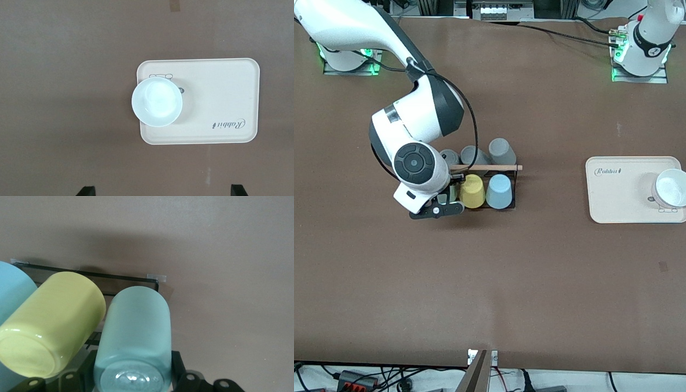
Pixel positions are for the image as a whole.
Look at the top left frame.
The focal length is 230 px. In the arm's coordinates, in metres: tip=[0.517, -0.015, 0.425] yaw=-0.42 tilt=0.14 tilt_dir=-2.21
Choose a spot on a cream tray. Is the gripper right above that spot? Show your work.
Cream tray: pixel (224, 86)
Going straight down, the gripper lands at: (178, 94)
Error right in the image ≈ 0.114 m
Error up in the image ≈ 0.008 m
Image right, in the arm's axes = (cos(yaw), sin(yaw)) = (cos(-0.42), sin(-0.42)) = (0.913, -0.408)
Image up, in the arm's axes = (-sin(yaw), cos(yaw)) = (0.408, 0.913)
Move = error right × image right + error up × image up = 0.114 × (0.913, -0.408) + 0.008 × (0.408, 0.913) = (0.107, -0.039) m
Target = tip + move = (0.517, -0.015) + (0.107, -0.039) = (0.624, -0.054) m
Distance to move = √(0.107² + (-0.039)²) = 0.114 m
Lined up (within 0.02 m)? 0.114 ≥ 0.02, so no
